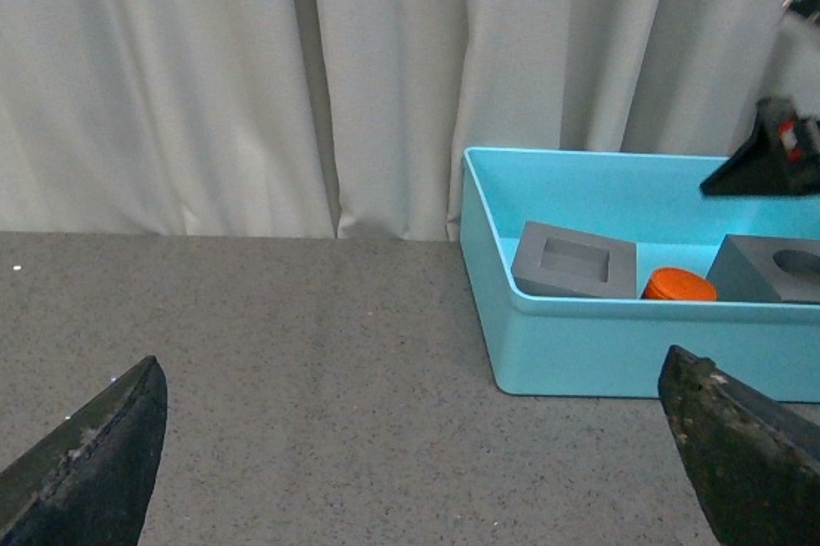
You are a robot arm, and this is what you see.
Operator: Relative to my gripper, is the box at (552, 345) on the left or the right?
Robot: right
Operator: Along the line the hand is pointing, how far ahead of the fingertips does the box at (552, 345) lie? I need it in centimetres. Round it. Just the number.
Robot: 25
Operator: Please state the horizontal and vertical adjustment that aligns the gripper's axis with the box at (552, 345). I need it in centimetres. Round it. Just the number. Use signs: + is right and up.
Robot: (13, -19)
